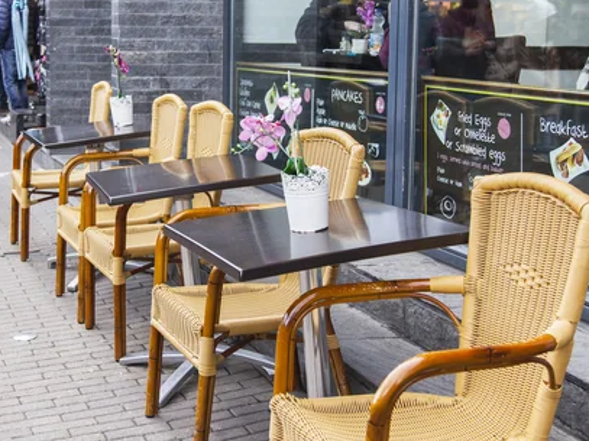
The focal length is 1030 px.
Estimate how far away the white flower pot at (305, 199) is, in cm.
330.3
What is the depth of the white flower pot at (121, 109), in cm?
637.9
